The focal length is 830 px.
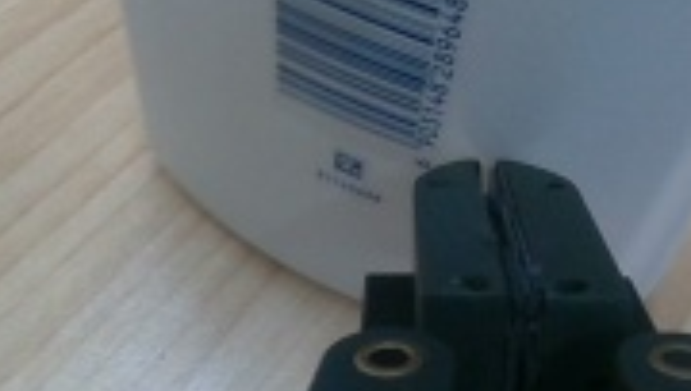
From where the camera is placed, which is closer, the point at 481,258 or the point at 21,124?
the point at 481,258

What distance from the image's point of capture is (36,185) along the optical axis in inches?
6.50

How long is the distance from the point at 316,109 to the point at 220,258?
46mm

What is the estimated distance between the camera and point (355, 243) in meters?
0.14

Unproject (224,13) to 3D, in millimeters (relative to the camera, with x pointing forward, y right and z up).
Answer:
(127, -17, 27)

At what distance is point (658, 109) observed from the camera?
0.09 meters

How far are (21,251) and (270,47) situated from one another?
0.07 meters

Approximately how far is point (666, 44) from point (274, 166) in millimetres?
62

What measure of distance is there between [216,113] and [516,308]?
0.07 m

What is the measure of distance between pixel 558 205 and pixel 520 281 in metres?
0.02

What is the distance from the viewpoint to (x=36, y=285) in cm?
15.4

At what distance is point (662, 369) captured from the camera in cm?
7.3

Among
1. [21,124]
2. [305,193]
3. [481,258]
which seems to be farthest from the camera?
[21,124]

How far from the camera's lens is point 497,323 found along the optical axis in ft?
0.28

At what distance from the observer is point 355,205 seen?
129 mm

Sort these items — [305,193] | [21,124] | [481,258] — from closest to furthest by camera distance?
[481,258]
[305,193]
[21,124]

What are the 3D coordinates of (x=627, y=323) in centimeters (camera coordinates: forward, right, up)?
(8.3, 2.9, -1.3)

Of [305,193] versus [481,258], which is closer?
[481,258]

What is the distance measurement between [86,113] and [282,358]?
0.217ft

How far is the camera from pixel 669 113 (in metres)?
0.09

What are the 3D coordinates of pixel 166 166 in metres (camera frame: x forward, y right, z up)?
(0.165, -0.034, 0.005)

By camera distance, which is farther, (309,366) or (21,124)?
(21,124)

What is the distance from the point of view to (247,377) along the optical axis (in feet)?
0.48
